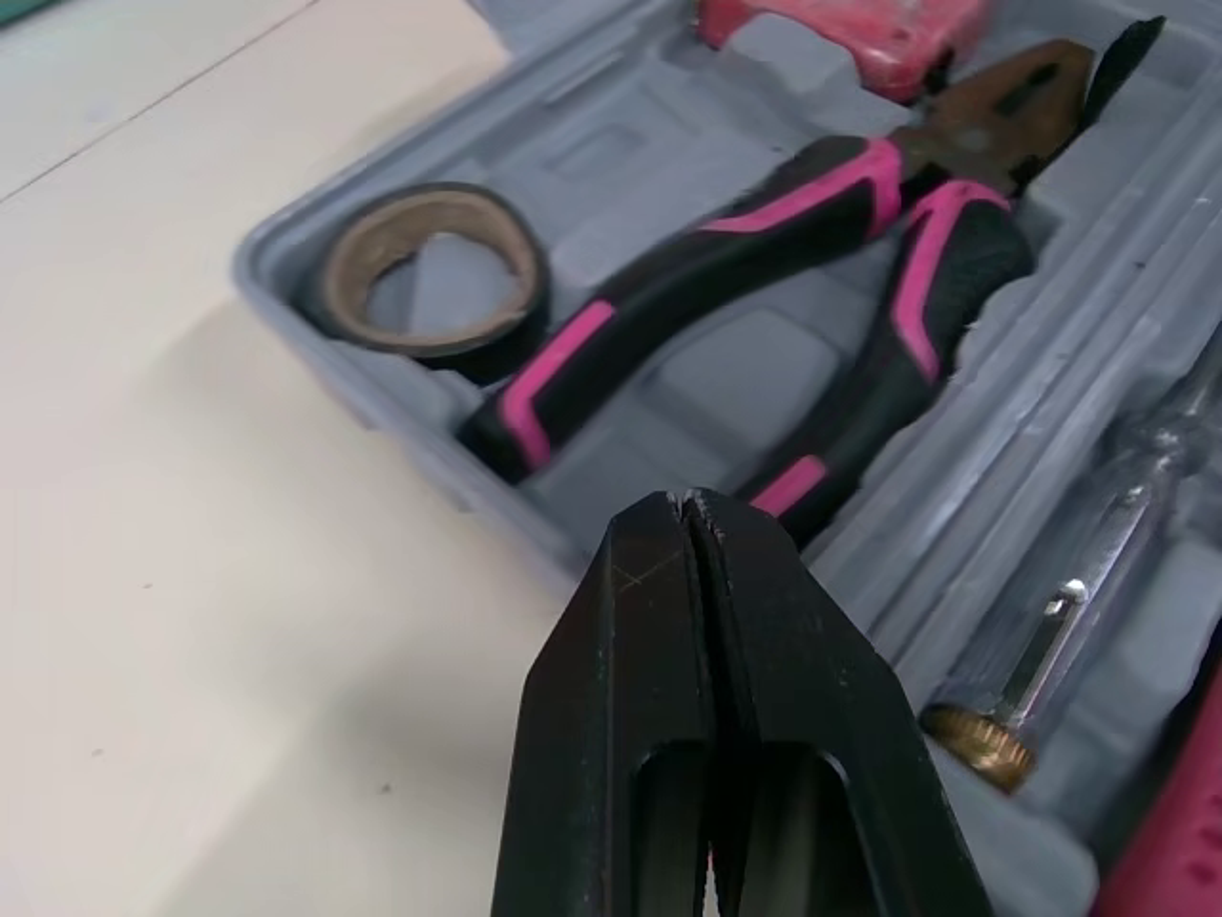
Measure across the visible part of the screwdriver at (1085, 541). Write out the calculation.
True size ≈ 1.6 cm
Endpoints: (1052, 520), (1142, 578)
Size in pixels = sqrt((1142 - 1052)^2 + (578 - 520)^2) = 107 px
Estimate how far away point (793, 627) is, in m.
0.066
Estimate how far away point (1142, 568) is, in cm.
11.1
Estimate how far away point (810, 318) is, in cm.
13.5
